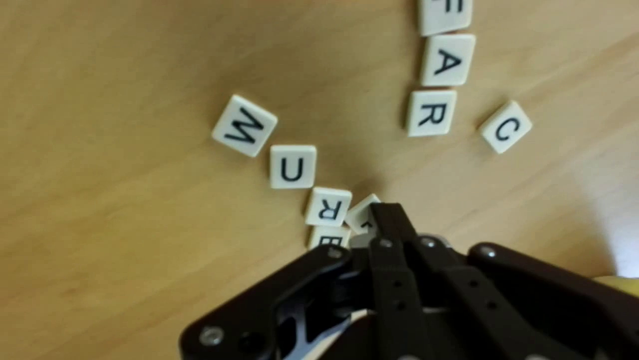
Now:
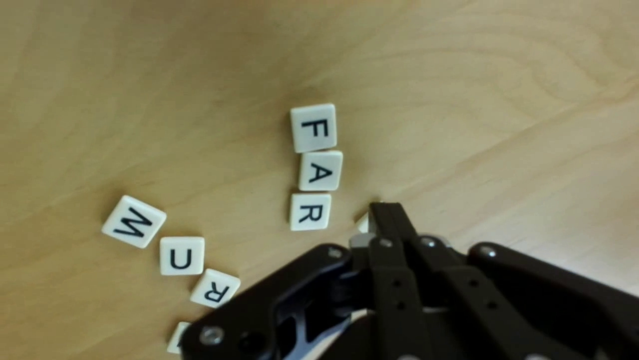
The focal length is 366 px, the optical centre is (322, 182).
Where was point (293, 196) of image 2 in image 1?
[414, 93]
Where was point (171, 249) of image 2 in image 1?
[283, 158]
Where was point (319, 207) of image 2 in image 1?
[442, 106]
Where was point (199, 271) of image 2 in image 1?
[310, 184]
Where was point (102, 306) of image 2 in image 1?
[211, 223]
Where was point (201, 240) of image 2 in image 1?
[313, 148]
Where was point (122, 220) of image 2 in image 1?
[232, 123]
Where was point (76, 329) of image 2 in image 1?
[187, 247]
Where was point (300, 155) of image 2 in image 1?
[426, 39]
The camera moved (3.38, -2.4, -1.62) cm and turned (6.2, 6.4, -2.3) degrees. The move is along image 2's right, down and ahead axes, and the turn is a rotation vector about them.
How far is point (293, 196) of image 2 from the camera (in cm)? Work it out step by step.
In image 1: (414, 93)
Lens distortion: small
Corrected for the turn = (414, 93) rotated by (-6.2, -6.4, 2.3) degrees = (373, 138)
Parallax in x = 373 - 293 = 80 px
Pixels from centre = 373 - 322 = 51 px
Depth = (focal length · move right - pixels from centre · move ahead) / parallax = (366 · 3.38 - 51 · (-1.62)) / 80 = (1237.08 - (-82.62)) / 80 = 1319.7 / 80 = 16.5 cm
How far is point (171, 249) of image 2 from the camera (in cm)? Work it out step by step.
In image 1: (283, 158)
Lens distortion: small
Corrected for the turn = (283, 158) rotated by (-6.2, -6.4, 2.3) degrees = (241, 195)
Parallax in x = 241 - 171 = 70 px
Pixels from centre = 241 - 322 = -81 px
Depth = (focal length · move right - pixels from centre · move ahead) / parallax = (366 · 3.38 - (-81) · (-1.62)) / 70 = (1237.08 - 131.22) / 70 = 1105.86 / 70 = 15.8 cm
